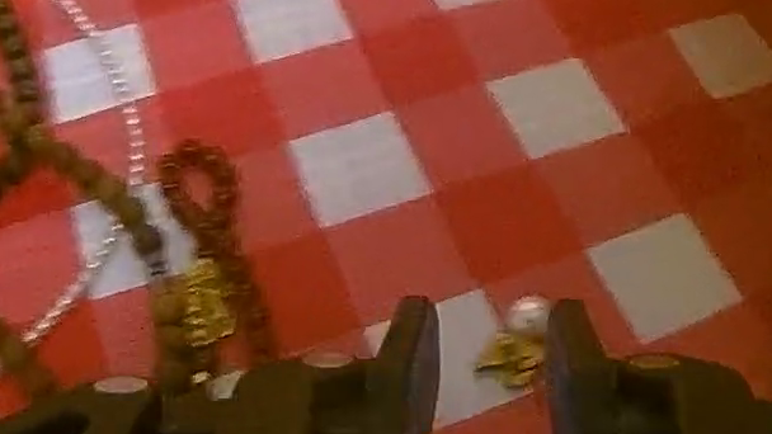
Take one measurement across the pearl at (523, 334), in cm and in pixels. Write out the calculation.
True size ≈ 2.1 cm
Edge pixels: (499, 381), (543, 298)
Apparent size = √((543 − 499)² + (381 − 298)²) = 94 px
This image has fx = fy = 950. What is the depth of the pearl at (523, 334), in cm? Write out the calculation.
Depth = focal length × true size ÷ apparent size = 950 × 2.1 ÷ 94 = 21.2 cm
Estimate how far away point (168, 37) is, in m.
0.25
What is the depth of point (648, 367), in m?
0.10
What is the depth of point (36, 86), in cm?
23.4
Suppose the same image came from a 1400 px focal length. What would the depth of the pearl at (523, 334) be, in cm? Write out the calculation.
Depth = focal length × true size ÷ apparent size = 1400 × 2.1 ÷ 94 = 31.3 cm
